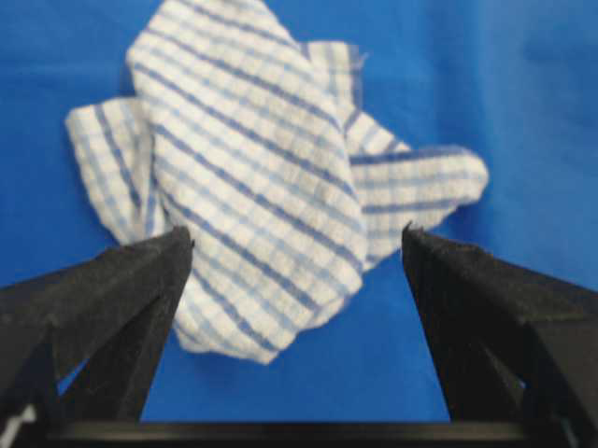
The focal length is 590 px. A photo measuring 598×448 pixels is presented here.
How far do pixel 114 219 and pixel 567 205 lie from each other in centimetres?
25.8

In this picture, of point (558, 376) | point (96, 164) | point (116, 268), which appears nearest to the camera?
point (558, 376)

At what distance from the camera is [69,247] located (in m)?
0.347

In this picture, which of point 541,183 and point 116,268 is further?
point 541,183

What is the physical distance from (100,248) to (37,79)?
12.3 centimetres

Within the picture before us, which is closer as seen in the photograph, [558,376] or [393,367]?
[558,376]

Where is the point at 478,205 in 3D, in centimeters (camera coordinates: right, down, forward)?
(11.2, -0.8, 35.1)

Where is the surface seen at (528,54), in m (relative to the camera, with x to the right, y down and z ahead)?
(0.152, -0.105, 0.377)

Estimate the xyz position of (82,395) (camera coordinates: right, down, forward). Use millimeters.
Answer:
(-44, 38, 126)

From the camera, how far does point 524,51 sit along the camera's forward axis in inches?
14.85

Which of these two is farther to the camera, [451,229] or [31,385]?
[451,229]

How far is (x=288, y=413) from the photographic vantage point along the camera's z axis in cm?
32.7

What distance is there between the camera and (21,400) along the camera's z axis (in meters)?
0.088

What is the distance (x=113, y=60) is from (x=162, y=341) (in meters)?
0.285

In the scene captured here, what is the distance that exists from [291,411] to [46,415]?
0.250 meters

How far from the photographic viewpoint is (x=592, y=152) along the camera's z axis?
357 millimetres

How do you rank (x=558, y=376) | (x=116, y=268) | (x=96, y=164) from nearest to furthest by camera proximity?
(x=558, y=376)
(x=116, y=268)
(x=96, y=164)

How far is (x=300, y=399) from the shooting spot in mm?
329

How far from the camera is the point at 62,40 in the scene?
15.25 inches

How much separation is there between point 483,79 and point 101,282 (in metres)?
0.320

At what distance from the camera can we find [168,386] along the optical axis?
32.7 centimetres

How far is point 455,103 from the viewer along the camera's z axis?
0.373 metres

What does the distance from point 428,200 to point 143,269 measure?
0.756ft
